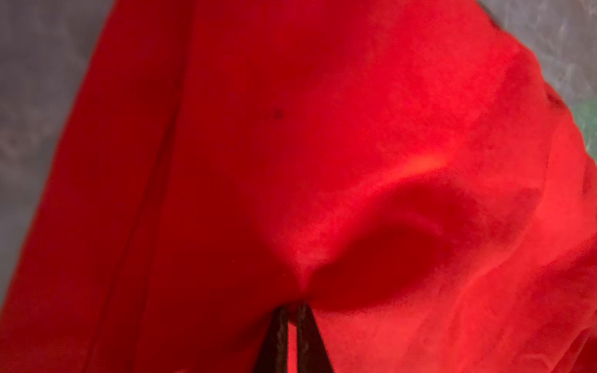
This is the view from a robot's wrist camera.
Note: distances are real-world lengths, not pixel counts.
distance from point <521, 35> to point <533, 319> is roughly 15.1cm
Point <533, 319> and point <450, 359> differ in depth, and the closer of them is point <450, 359>.
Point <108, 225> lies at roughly 6.7cm from the camera.
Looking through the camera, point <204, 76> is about 6.6cm away.
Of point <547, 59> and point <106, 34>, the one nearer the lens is point <106, 34>.
